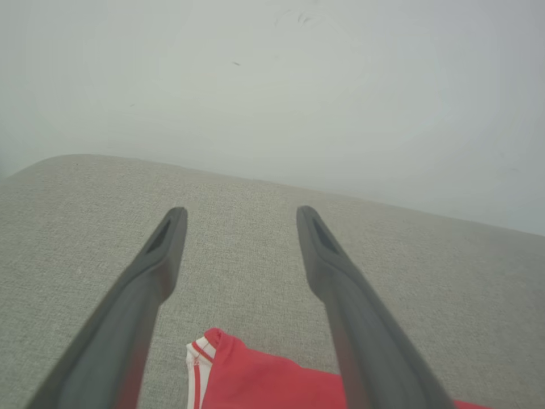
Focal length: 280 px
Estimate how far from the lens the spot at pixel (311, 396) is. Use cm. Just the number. 19
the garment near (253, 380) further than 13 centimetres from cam Yep
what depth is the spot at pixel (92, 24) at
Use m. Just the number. 0.50
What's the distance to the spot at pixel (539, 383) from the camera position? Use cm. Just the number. 25
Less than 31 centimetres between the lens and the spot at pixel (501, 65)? Nope
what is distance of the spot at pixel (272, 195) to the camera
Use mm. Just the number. 444
